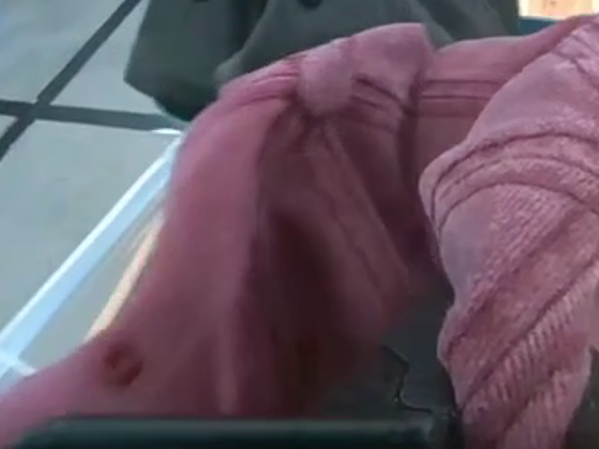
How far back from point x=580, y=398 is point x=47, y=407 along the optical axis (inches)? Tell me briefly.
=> Around 2 inches deeper.
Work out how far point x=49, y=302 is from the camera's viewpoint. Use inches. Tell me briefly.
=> Depth: 8 inches.
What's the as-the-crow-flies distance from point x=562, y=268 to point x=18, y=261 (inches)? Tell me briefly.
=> ~71 inches
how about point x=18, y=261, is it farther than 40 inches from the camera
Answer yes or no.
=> Yes
